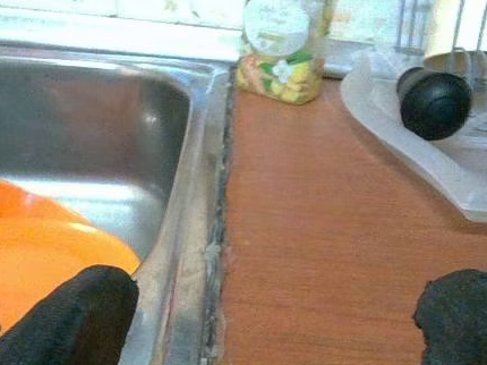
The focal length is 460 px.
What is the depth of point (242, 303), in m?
0.200
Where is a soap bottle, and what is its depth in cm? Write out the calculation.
Position in the image: (285, 13)
Edge pixels: (244, 31), (322, 39)
Size in pixels = √((322 − 244)² + (39 − 31)²) = 78 px
Physical size ≈ 7.0 cm
Depth = focal length × physical size ÷ size in pixels = 460 × 7.0 ÷ 78 = 41.3 cm
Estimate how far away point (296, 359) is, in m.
0.178
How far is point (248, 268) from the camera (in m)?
0.220
